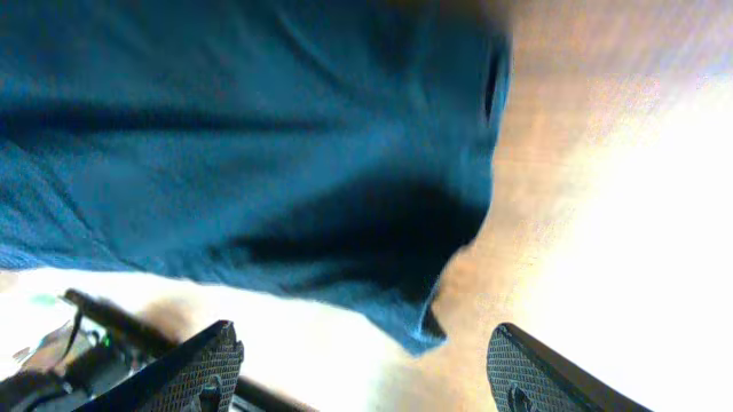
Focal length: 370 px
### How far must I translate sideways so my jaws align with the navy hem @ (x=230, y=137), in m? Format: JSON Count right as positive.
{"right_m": -0.072}

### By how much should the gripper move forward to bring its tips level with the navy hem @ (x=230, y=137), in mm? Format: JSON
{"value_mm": 126}

